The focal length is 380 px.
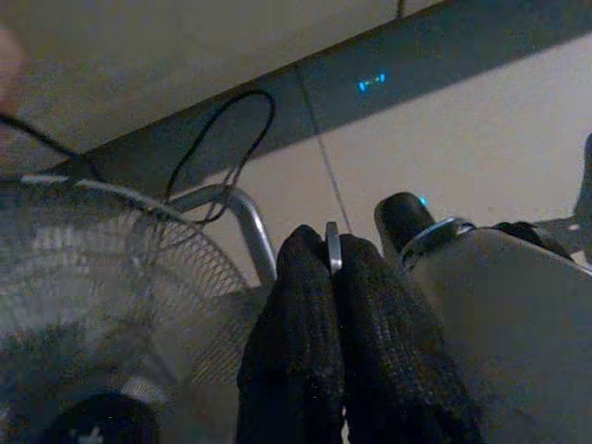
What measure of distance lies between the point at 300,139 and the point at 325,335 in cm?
52.4

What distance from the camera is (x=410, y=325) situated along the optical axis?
2.55 inches

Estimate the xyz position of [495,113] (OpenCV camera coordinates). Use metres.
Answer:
(0.286, -0.160, 0.528)

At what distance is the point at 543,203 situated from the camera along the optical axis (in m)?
0.531

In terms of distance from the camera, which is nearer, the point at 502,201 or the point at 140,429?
the point at 140,429

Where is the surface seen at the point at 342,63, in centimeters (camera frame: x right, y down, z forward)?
(6.9, -23.7, 54.5)

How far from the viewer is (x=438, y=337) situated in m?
0.065

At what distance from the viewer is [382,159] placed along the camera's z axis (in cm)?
55.4

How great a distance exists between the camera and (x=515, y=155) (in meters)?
0.530

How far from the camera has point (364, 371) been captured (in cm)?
6.1

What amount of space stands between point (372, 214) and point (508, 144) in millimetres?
217

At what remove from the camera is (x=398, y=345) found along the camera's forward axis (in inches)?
2.41

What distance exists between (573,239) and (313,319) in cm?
61.1

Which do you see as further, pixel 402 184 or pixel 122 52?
pixel 402 184

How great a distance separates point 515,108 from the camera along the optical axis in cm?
52.3

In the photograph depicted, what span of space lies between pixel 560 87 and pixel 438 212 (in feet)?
0.779

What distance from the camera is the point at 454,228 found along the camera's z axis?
0.878 feet

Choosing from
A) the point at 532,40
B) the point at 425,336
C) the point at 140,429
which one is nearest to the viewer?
the point at 425,336

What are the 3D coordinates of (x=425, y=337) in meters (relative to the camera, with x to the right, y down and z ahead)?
(0.022, 0.019, 0.064)

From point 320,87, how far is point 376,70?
8.4 cm

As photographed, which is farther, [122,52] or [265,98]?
[265,98]

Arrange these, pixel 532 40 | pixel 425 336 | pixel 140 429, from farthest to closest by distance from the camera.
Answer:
pixel 532 40
pixel 140 429
pixel 425 336

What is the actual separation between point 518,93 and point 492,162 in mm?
101
